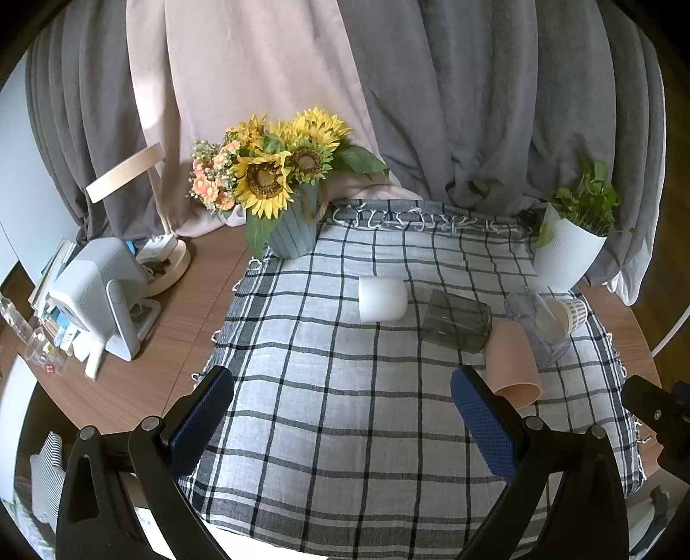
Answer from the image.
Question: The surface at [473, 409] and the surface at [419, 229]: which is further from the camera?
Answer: surface at [419, 229]

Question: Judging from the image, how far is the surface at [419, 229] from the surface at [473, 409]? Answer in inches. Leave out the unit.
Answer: 21

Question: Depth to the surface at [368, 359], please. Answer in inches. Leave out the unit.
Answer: 14

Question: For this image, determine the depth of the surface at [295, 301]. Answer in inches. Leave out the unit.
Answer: 17

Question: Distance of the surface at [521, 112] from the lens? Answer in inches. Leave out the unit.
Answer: 12

